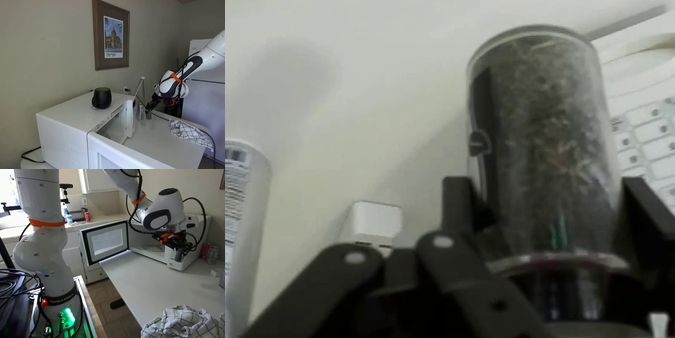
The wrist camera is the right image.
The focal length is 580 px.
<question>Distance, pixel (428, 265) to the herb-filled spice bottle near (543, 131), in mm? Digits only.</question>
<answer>55</answer>
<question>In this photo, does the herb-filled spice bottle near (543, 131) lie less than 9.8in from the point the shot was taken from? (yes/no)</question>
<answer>Yes</answer>
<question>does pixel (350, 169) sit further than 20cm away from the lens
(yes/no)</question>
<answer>Yes</answer>
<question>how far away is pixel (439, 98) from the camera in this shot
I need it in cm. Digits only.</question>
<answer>39.2</answer>
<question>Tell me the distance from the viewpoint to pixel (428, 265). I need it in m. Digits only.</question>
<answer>0.117</answer>
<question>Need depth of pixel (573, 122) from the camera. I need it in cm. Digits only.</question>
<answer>15.6</answer>
